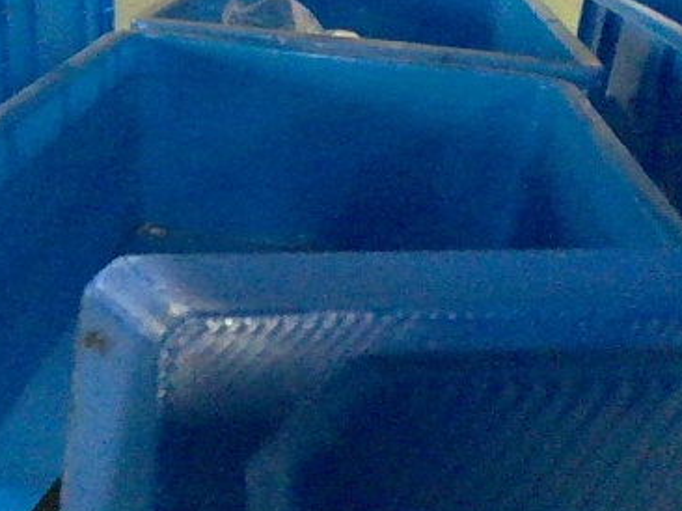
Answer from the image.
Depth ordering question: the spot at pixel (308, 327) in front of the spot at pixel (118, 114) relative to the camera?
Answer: yes
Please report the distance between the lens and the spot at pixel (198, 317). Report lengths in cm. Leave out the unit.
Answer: 11.9
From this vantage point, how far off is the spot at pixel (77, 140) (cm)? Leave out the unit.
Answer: 43.4
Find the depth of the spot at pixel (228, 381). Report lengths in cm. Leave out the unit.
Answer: 11.4
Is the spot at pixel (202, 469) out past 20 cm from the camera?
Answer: no
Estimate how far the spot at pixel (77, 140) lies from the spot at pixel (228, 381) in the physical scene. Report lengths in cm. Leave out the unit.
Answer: 35.9
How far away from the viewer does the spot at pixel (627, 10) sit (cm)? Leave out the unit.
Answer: 77.0
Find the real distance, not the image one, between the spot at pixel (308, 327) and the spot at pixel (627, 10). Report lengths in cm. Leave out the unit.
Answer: 75.6
